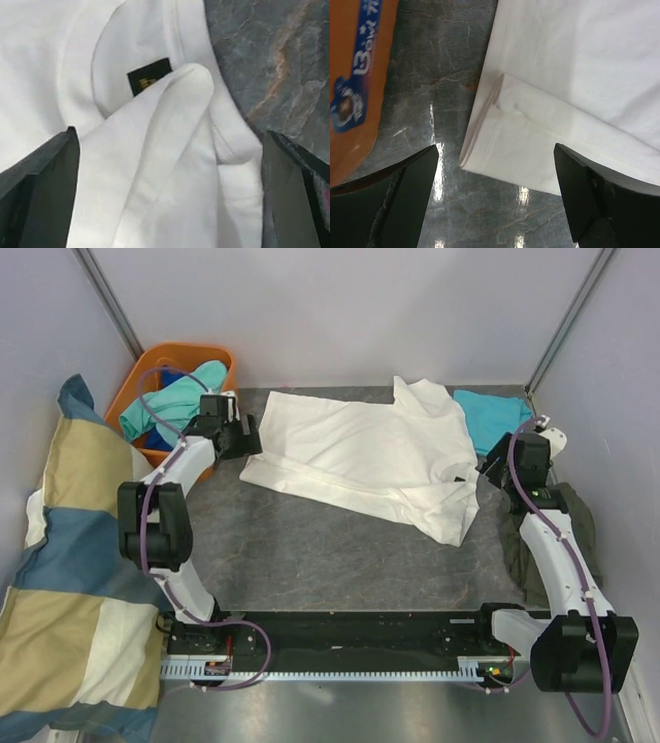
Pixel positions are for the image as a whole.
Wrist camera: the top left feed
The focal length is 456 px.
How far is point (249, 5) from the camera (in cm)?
32.1
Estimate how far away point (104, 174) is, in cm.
33.1
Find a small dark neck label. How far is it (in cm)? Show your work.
Location: (147, 79)
Edges: (130, 85), (170, 67)
Size in pixels = sqrt((170 - 130)^2 + (85 - 67)^2) = 44 px
True size: about 3.2 cm
Distance = focal length * true size / size in pixels = 456 * 3.2 / 44 = 33.2 cm
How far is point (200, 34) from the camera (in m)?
0.33
